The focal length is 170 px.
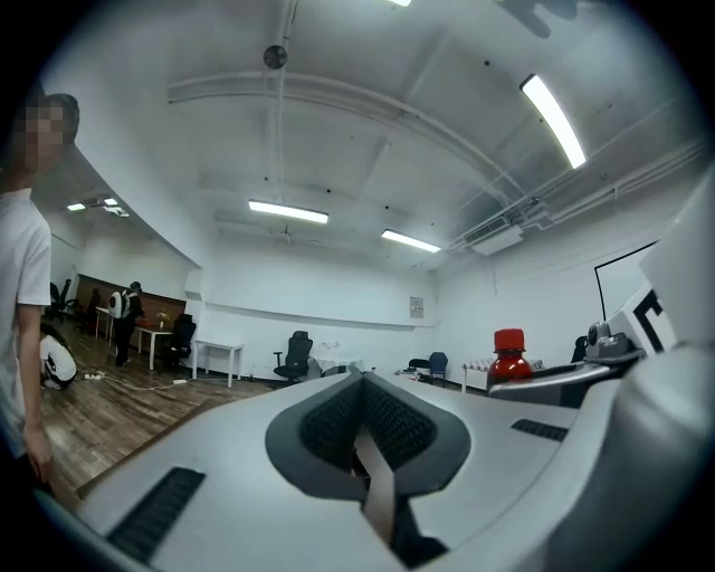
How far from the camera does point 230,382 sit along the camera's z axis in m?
2.41

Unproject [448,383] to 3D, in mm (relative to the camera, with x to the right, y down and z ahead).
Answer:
(2302, 2534, 3774)

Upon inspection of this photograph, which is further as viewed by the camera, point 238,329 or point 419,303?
point 419,303

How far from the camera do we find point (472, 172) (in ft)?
6.47

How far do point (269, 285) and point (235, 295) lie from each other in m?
0.81

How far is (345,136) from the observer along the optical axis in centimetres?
182.2

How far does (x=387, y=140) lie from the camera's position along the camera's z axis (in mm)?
1809

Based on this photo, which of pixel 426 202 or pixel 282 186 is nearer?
pixel 282 186

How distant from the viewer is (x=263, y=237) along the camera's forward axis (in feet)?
11.95

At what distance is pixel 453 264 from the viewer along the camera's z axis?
4457 mm

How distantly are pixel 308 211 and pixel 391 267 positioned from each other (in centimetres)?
281.2

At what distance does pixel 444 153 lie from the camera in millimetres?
1803

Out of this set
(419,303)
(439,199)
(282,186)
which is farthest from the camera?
(419,303)

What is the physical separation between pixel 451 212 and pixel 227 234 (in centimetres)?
505.8

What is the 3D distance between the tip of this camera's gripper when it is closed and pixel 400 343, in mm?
4532

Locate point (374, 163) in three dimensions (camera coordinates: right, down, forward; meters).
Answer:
(0.212, -1.832, 2.170)

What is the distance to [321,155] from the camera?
6.881 feet

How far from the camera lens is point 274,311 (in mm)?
3435

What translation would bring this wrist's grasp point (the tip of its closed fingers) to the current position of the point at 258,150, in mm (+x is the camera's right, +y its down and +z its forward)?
(-1536, -2114, 1783)

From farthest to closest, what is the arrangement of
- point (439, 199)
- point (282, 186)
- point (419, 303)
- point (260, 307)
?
point (419, 303) > point (260, 307) > point (439, 199) > point (282, 186)

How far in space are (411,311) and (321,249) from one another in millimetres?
2908

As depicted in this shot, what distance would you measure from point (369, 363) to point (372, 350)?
0.34 m

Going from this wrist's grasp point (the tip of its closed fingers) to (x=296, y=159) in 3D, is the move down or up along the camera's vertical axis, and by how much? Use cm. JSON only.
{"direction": "up", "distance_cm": 201.2}

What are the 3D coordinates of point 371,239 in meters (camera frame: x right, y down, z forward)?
(0.275, -1.186, 4.108)

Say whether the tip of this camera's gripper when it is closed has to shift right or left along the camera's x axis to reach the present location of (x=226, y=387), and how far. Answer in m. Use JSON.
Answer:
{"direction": "left", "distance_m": 2.468}

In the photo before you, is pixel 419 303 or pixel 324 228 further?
pixel 419 303

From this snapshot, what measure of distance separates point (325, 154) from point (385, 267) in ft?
10.12
